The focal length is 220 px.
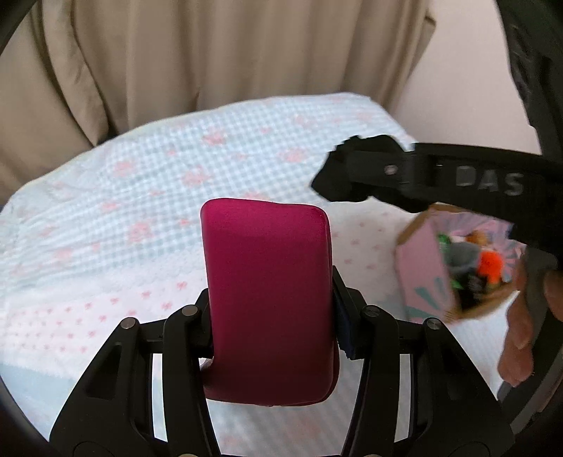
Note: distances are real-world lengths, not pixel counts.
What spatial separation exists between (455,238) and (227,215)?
0.429m

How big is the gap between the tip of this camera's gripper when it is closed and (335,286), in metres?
0.044

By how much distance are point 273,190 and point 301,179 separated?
0.059m

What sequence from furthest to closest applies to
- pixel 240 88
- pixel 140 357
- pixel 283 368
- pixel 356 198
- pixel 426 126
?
pixel 426 126
pixel 240 88
pixel 356 198
pixel 283 368
pixel 140 357

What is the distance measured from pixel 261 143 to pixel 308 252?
1.249 ft

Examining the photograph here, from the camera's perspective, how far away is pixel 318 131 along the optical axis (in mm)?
469

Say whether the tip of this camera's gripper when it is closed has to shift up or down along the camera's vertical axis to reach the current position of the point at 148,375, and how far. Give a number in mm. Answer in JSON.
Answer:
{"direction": "down", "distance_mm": 23}

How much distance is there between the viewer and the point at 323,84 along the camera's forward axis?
0.641 meters

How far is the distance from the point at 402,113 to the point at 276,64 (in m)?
0.540

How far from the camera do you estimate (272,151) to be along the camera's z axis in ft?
1.389

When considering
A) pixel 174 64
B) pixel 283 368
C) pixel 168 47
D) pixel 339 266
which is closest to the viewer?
pixel 283 368

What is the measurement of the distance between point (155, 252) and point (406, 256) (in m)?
0.399

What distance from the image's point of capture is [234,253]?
0.082 metres

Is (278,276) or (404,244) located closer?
(278,276)

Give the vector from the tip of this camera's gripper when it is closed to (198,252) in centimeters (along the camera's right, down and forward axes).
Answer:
(-12.3, 1.9, 17.6)

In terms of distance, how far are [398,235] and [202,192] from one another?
0.360 meters

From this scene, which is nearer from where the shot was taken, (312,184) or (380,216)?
(312,184)

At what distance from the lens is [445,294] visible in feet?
0.683

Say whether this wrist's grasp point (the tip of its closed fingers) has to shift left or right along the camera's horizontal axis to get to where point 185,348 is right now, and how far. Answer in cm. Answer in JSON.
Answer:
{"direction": "left", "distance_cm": 3.0}

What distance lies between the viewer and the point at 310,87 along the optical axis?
25.42 inches

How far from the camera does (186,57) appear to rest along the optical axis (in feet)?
1.438

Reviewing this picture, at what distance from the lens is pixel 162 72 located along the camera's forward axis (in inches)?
16.22

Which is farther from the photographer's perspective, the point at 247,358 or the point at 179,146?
the point at 179,146

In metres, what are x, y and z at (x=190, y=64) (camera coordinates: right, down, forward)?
(-0.260, -0.437, 0.471)

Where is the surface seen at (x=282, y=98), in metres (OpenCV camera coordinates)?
(0.002, -0.291, 0.483)

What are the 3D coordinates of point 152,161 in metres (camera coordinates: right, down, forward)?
(-0.259, -0.112, 0.372)

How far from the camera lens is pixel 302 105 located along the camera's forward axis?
0.485 m
